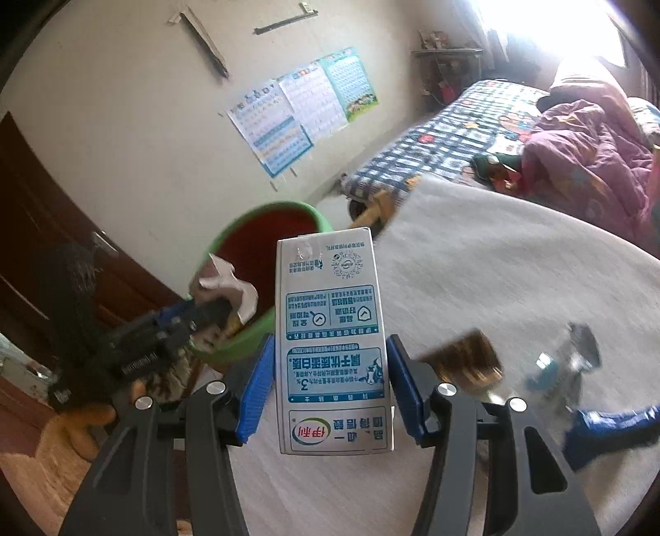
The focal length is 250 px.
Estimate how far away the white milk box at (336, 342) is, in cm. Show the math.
Physical span ≈ 4.9 cm
Opposite edges: (276, 347), (384, 339)
Span in the image = √((384 − 276)² + (347 − 339)²) = 108 px
Distance = focal length × physical span / span in the image = 250 × 4.9 / 108 = 11.3 cm
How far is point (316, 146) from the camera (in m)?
1.628
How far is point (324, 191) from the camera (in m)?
1.852
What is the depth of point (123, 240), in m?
1.069
